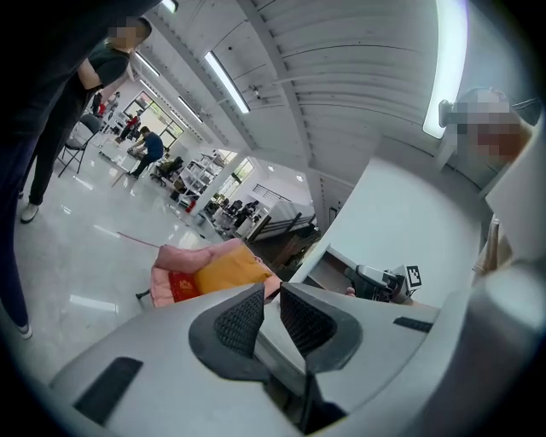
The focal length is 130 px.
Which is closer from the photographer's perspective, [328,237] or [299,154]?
[328,237]

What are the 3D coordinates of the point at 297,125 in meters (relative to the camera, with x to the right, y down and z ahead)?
(0.395, -1.540, 1.788)

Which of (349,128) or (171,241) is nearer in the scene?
(349,128)

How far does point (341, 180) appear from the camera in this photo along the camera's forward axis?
221.3 centimetres

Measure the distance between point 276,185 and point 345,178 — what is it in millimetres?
3258

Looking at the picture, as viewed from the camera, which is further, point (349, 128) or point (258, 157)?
point (258, 157)

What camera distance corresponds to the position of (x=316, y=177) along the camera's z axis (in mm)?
2886

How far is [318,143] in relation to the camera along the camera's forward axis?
2084 mm

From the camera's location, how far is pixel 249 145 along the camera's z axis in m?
3.506

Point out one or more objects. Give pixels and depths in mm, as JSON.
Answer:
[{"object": "book", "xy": [181, 287], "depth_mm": 676}]

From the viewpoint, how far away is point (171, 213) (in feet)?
8.570

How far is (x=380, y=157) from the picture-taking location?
3.530ft

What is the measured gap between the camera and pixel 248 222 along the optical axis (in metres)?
4.782

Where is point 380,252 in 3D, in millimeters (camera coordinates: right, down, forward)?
(797, 235, 776)

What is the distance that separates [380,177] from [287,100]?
5.216 ft

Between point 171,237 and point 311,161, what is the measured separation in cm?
308.2

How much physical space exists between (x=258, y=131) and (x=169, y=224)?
117.36 inches

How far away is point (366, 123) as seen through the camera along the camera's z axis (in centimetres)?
119.8
